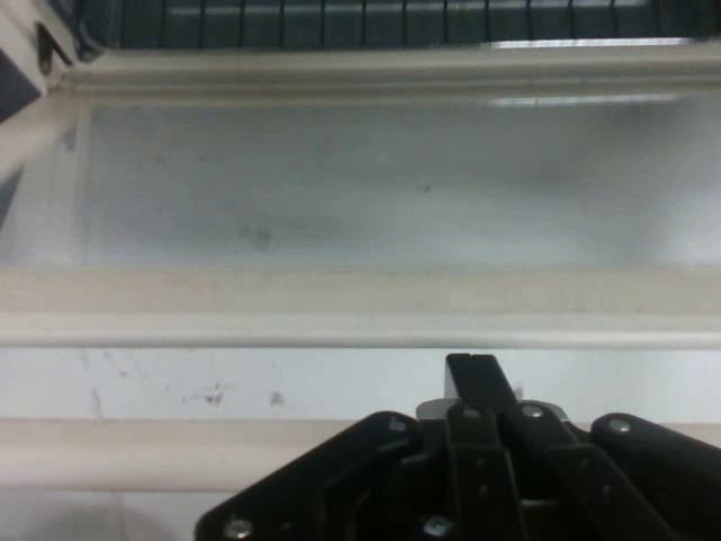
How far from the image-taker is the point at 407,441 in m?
0.126

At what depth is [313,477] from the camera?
11.4 centimetres

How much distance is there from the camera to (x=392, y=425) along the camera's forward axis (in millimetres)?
131

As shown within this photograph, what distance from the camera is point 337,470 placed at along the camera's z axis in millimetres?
116
